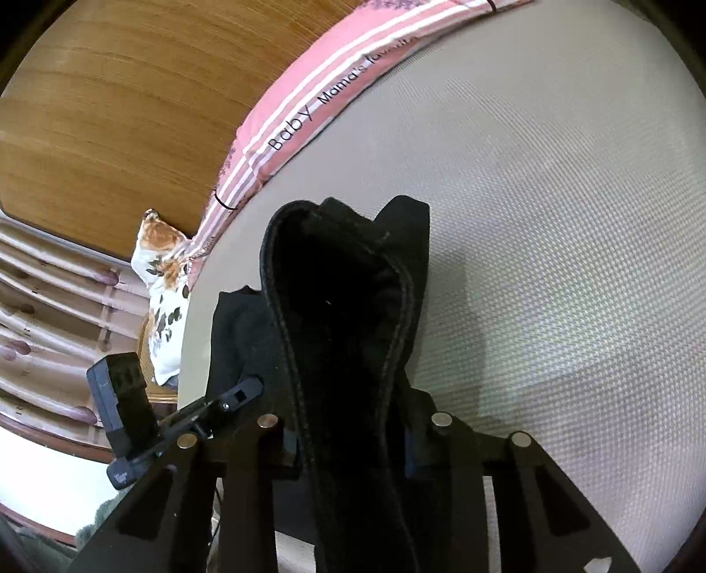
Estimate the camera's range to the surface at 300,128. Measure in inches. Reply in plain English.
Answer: It's about 13.8 inches away.
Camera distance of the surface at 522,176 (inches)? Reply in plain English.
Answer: Depth: 5.1 inches.
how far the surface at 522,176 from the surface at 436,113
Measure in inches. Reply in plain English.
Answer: They're about 4.6 inches apart.
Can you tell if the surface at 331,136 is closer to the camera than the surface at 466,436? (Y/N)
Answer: N
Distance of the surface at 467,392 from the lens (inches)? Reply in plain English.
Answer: 5.0 inches from the camera.
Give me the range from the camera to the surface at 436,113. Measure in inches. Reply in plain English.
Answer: Maybe 7.8 inches.
